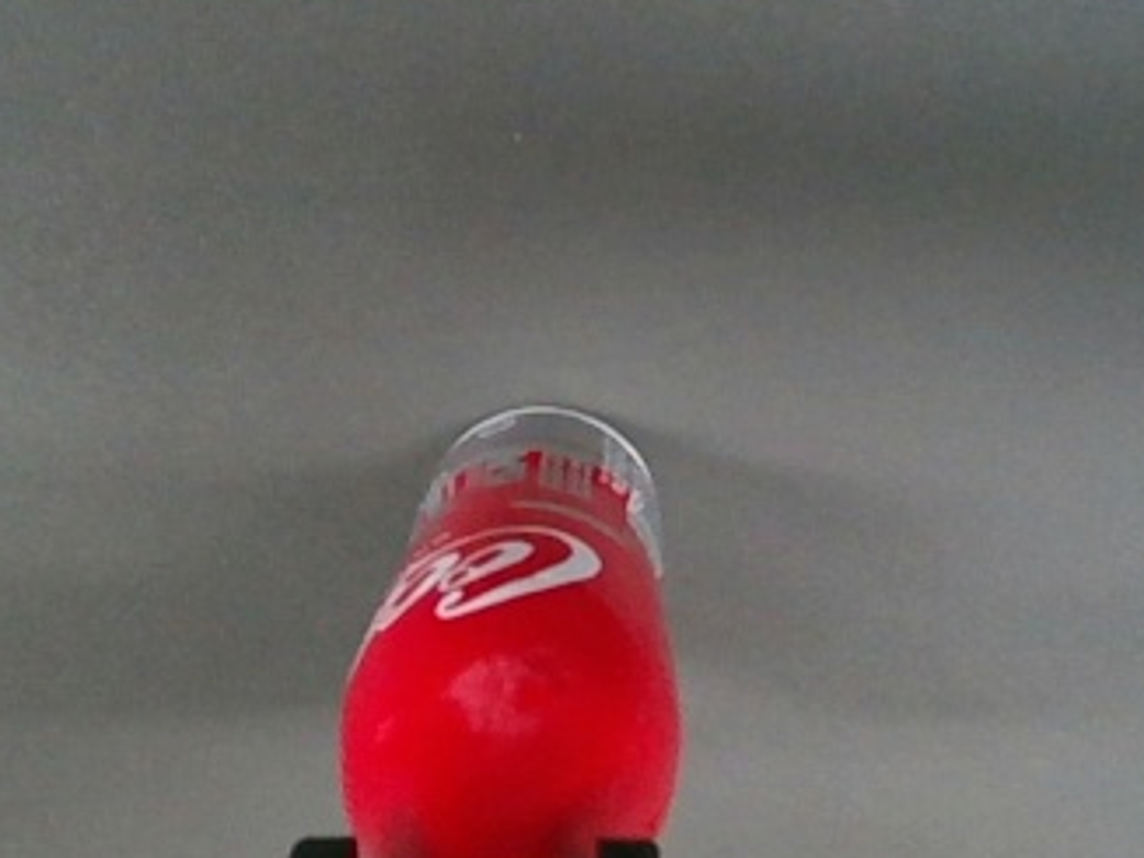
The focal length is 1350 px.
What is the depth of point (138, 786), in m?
0.321
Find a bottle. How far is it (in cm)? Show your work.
Location: (505, 698)
Edges: (349, 818), (664, 823)
Apparent size = √((664 − 349)² + (823 − 818)²) = 315 px
Actual size ≈ 4.0 cm
Depth = focal length × actual size / apparent size = 1350 × 4.0 / 315 = 17.1 cm
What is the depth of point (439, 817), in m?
0.157
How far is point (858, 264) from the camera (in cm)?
28.7
